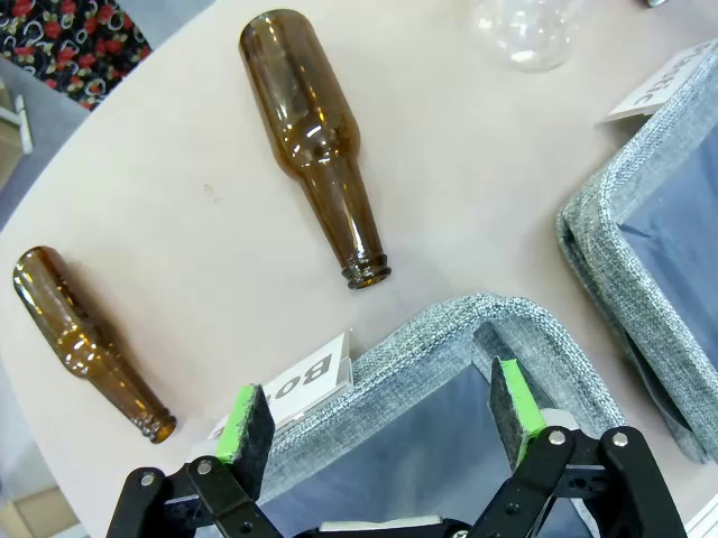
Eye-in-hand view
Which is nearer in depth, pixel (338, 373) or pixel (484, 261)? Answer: pixel (338, 373)
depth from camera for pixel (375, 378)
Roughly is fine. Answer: ~170mm
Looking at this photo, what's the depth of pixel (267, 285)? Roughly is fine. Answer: ~262mm
